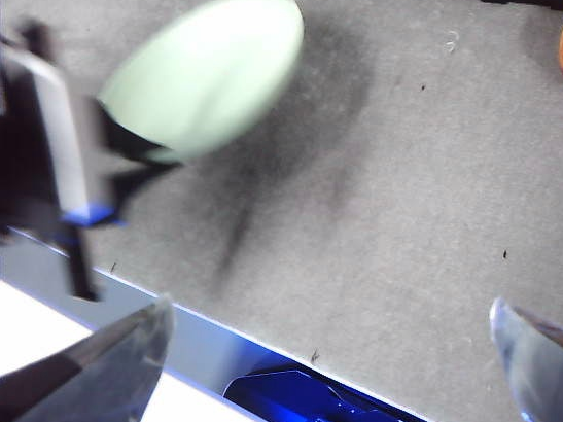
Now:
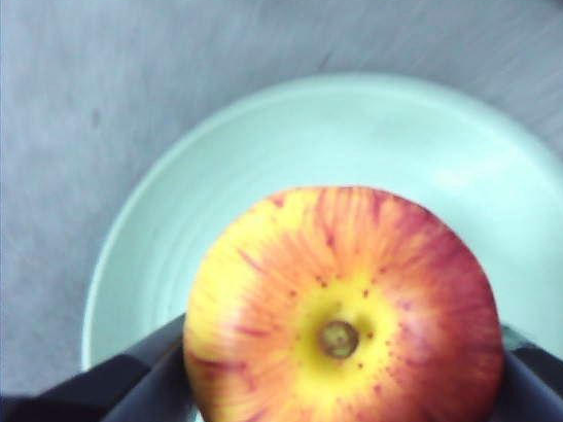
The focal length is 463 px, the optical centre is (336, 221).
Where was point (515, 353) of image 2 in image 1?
on the gripper
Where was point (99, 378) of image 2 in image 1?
on the gripper
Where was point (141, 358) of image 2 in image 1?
on the gripper
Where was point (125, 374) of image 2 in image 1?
on the gripper
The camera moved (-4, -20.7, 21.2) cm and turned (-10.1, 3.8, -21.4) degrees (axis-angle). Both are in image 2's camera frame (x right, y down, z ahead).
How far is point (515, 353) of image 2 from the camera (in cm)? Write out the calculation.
In image 1: it moves with the camera, so can't triangulate
Estimated depth ≈ 10.4 cm
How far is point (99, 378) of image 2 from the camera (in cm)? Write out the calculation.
In image 1: it moves with the camera, so can't triangulate
Estimated depth ≈ 8.9 cm
